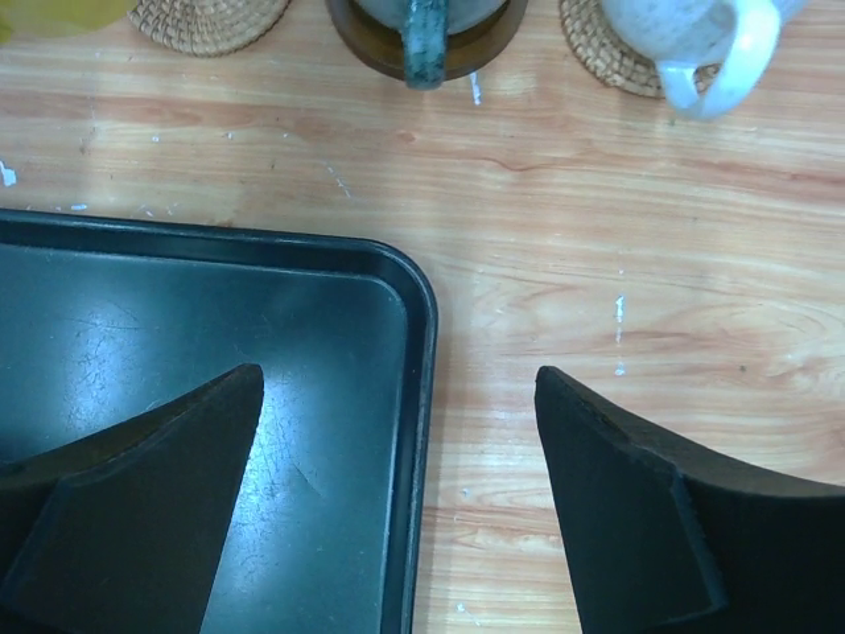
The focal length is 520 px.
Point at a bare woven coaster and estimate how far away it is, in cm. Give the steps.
Pixel: (194, 27)
Edge pixels: (139, 28), (270, 28)
Size in the image = 270 - 139 = 131 px
Real size ~ 6.9 cm
Depth = focal length * real size / size in the image = 520 * 6.9 / 131 = 27.4 cm
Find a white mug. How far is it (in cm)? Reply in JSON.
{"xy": [684, 36], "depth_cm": 22.1}
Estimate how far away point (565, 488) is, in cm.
12.0
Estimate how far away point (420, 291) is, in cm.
24.4
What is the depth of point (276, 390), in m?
0.264
